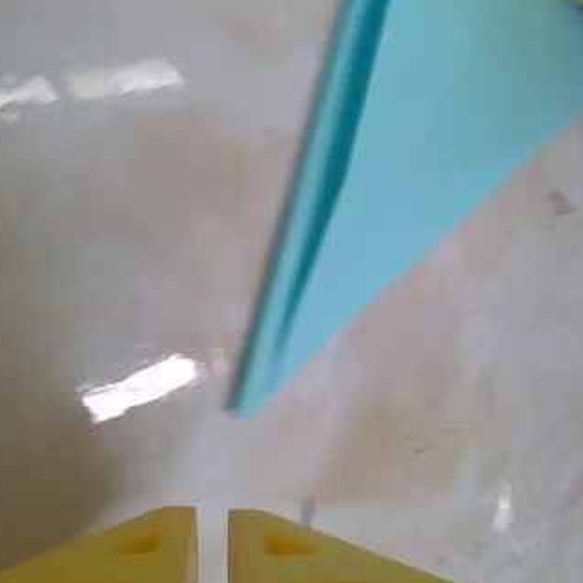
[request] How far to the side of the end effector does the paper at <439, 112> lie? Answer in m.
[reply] Should be 0.042 m to the right.
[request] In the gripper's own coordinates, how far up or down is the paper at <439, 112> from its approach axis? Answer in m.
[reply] Move 0.042 m up.
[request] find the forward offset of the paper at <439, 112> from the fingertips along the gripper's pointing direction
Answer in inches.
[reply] The paper at <439, 112> is 2.5 in ahead.
